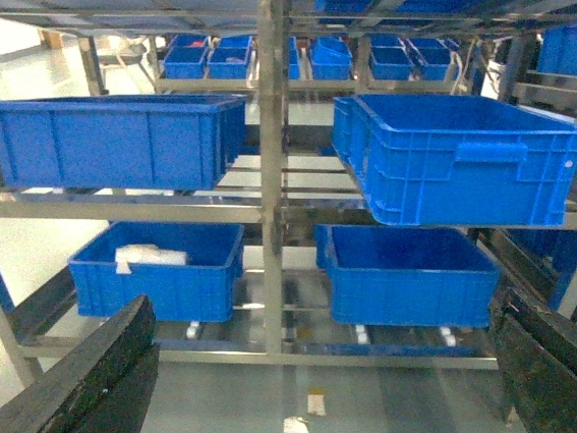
i need the depth for the deep blue crate at (110, 142)
Answer in cm. 80.9 cm
Would you say the spot at pixel (286, 415) lies more than 70 cm from where the camera is? True or false? true
So how far away from us is the spot at pixel (430, 174) in this picture? Answer in cm. 63.7 cm
